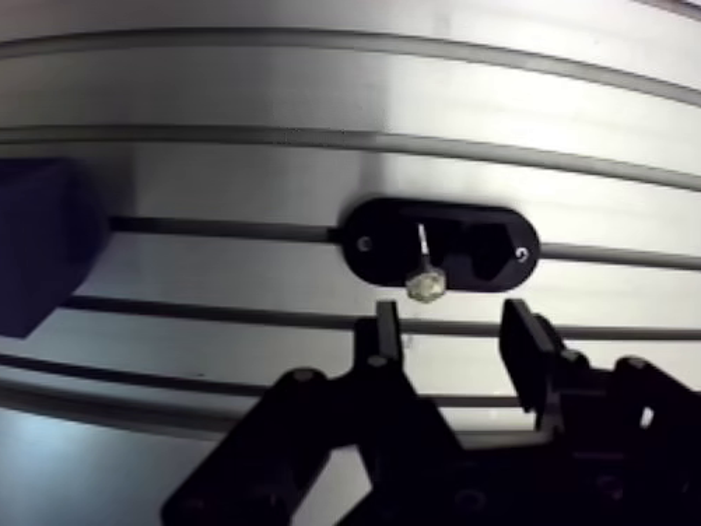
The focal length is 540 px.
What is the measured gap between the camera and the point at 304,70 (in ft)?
0.819

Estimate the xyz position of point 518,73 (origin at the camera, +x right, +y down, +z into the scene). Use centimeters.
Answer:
(8.4, -9.6, 24.9)

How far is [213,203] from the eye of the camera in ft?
0.895

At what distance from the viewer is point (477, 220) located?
266 mm

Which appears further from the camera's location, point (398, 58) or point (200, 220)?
point (200, 220)

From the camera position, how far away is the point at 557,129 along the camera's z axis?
0.850 feet

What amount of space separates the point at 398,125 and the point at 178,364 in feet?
0.612

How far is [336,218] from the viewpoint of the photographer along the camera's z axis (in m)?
0.276

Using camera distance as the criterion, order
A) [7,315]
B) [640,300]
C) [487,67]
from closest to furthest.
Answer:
1. [7,315]
2. [487,67]
3. [640,300]

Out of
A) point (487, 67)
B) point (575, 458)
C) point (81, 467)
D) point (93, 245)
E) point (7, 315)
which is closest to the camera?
point (575, 458)

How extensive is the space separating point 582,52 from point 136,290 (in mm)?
276

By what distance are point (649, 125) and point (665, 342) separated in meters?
0.144

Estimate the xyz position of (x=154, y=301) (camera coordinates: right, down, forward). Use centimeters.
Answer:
(-11.4, 2.2, 29.9)

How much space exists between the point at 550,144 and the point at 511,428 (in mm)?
181

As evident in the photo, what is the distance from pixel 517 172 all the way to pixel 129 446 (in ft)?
0.950

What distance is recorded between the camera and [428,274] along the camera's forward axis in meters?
0.231

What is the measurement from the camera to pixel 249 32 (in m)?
0.248

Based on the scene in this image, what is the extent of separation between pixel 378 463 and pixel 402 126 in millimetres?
189

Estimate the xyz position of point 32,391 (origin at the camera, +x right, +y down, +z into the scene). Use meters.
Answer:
(-0.220, 0.088, 0.317)

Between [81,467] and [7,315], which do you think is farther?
[81,467]

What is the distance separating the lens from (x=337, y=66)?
24.9 centimetres

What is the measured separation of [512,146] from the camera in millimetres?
263

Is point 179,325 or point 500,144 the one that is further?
point 179,325
